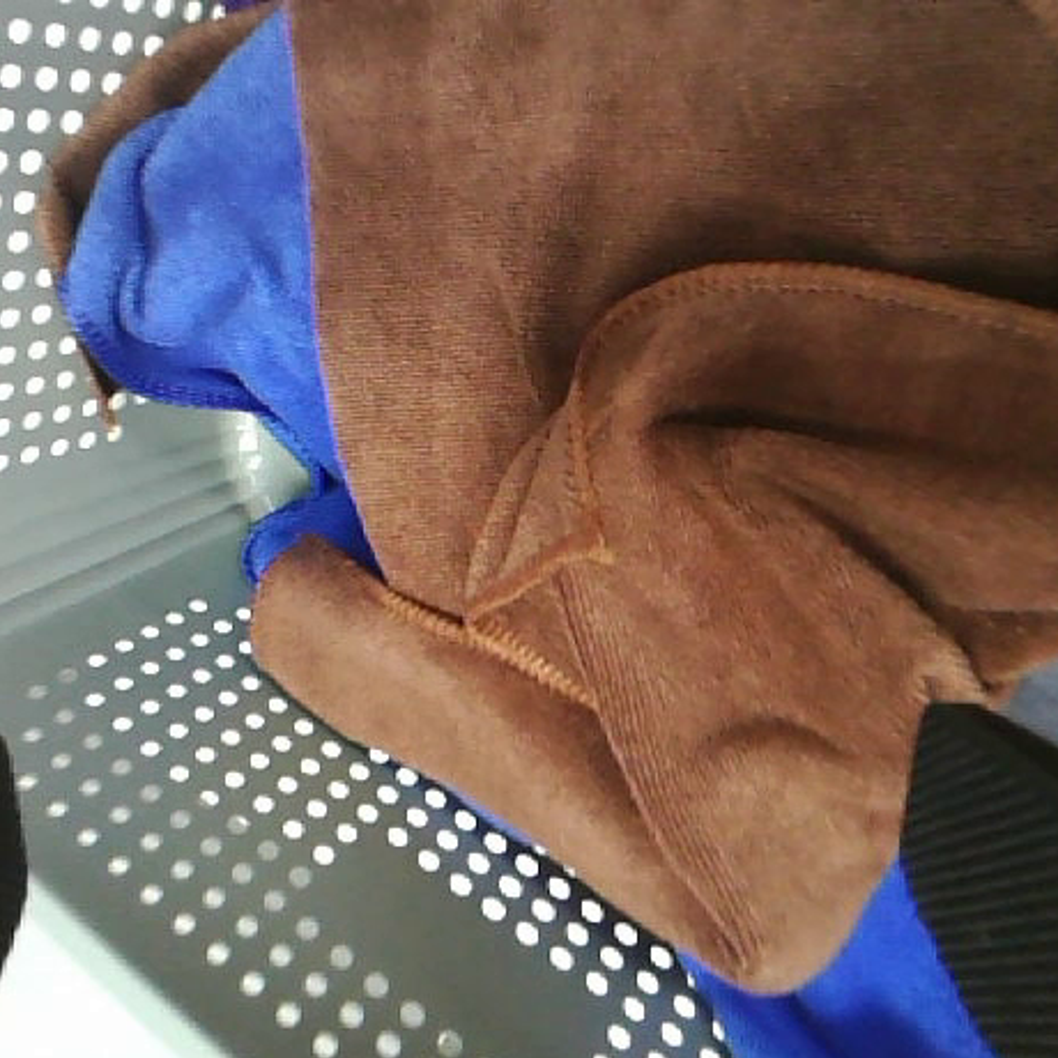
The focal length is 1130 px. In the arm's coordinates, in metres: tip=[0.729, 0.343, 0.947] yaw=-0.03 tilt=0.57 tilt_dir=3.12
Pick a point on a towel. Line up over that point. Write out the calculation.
Towel: at (711, 461)
Going straight down, the gripper lands at: (797, 475)
Gap right in the image ≈ -0.017 m
Gap up in the image ≈ -0.001 m
Image right, in the arm's axes = (cos(yaw), sin(yaw)) = (cos(-0.03), sin(-0.03)) = (1.000, -0.030)
Image up, in the arm's axes = (-sin(yaw), cos(yaw)) = (0.030, 1.000)
Move = gap right * image right + gap up * image up = -0.017 * (1.000, -0.030) + (-0.001) * (0.030, 1.000) = (-0.017, 0.000) m
New position = tip + move = (0.729, 0.343) + (-0.017, 0.000) = (0.712, 0.343) m
Distance to move = sqrt((-0.017)^2 + 0.000^2) = 0.017 m
Lined up before the move (within 0.02 m)? 0.017 < 0.02, so yes
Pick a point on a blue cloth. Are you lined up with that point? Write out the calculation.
Blue cloth: at (185, 256)
Going straight down, the gripper lands at: (797, 475)
Gap right in the image ≈ -0.159 m
Gap up in the image ≈ 0.026 m
Image right, in the arm's axes = (cos(yaw), sin(yaw)) = (cos(-0.03), sin(-0.03)) = (1.000, -0.030)
Image up, in the arm's axes = (-sin(yaw), cos(yaw)) = (0.030, 1.000)
Move = gap right * image right + gap up * image up = -0.159 * (1.000, -0.030) + 0.026 * (0.030, 1.000) = (-0.158, 0.031) m
New position = tip + move = (0.729, 0.343) + (-0.158, 0.031) = (0.571, 0.374) m
Distance to move = sqrt((-0.158)^2 + 0.031^2) = 0.161 m
Lined up (within 0.02 m)? 0.161 >= 0.02, so no
